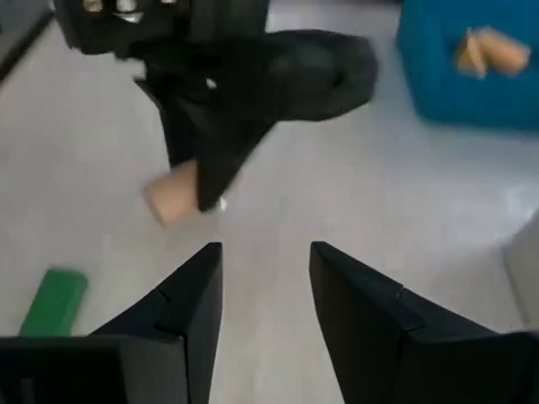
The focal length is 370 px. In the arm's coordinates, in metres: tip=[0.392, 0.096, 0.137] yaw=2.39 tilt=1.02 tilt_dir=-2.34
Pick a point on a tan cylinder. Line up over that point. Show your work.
Tan cylinder: pixel (171, 191)
Spot straight below the gripper: (252, 370)
Offset right in the image ≈ -0.049 m
Offset up in the image ≈ 0.085 m
Image right, in the arm's axes = (cos(yaw), sin(yaw)) = (cos(2.39), sin(2.39)) = (-0.731, 0.683)
Image up, in the arm's axes = (-sin(yaw), cos(yaw)) = (-0.683, -0.731)
Move = offset right × image right + offset up × image up = -0.049 × (-0.731, 0.683) + 0.085 × (-0.683, -0.731) = (-0.022, -0.096) m
New position = tip + move = (0.392, 0.096) + (-0.022, -0.096) = (0.370, 0.000) m
Length of the move = √((-0.022)² + (-0.096)²) = 0.098 m
Lined up before moving (within 0.02 m)? 0.098 ≥ 0.02, so no
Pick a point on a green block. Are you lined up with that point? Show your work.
Green block: pixel (48, 321)
Spot straight below the gripper: (252, 370)
Offset right in the image ≈ -0.120 m
Offset up in the image ≈ 0.021 m
Image right, in the arm's axes = (cos(yaw), sin(yaw)) = (cos(2.39), sin(2.39)) = (-0.731, 0.683)
Image up, in the arm's axes = (-sin(yaw), cos(yaw)) = (-0.683, -0.731)
Move = offset right × image right + offset up × image up = -0.120 × (-0.731, 0.683) + 0.021 × (-0.683, -0.731) = (0.073, -0.097) m
New position = tip + move = (0.392, 0.096) + (0.073, -0.097) = (0.465, -0.001) m
Length of the move = √(0.073² + (-0.097)²) = 0.121 m
Lined up (within 0.02 m)? 0.121 ≥ 0.02, so no
